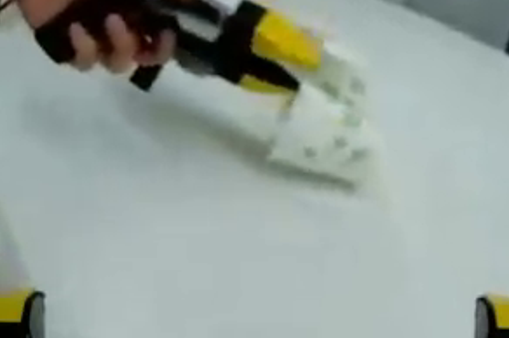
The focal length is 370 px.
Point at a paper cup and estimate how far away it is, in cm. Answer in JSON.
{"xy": [325, 135], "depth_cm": 27.8}
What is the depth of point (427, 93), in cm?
50.0
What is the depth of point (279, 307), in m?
0.21
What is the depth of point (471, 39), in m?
0.88
